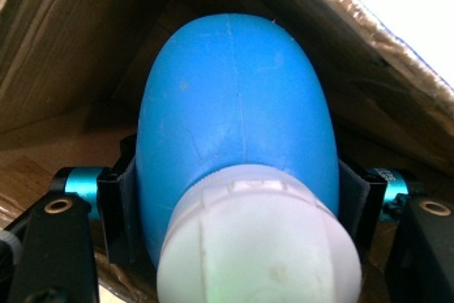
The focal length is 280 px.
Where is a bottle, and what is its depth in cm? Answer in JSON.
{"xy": [248, 240], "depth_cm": 5.4}
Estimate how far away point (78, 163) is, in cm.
12.4
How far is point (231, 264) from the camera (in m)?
0.052
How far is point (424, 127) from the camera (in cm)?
8.6
